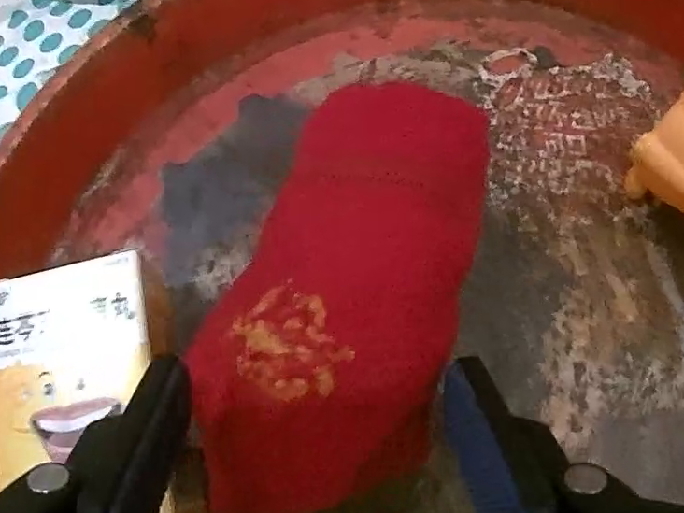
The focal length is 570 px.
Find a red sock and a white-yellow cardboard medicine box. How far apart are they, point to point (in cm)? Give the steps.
Red sock: pixel (317, 362), depth ≈ 11.1 cm
White-yellow cardboard medicine box: pixel (73, 336), depth ≈ 13.9 cm
Gap in the image plane ≈ 6.4 cm
Depth gap = 13.9 - 11.1 = 2.8 cm
Distance = √(gap in the image plane² + depth gap²) = √(6.4² + 2.8²) = 7.0 cm
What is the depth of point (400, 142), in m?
0.13
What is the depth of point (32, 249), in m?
0.17
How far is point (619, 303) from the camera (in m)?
0.15
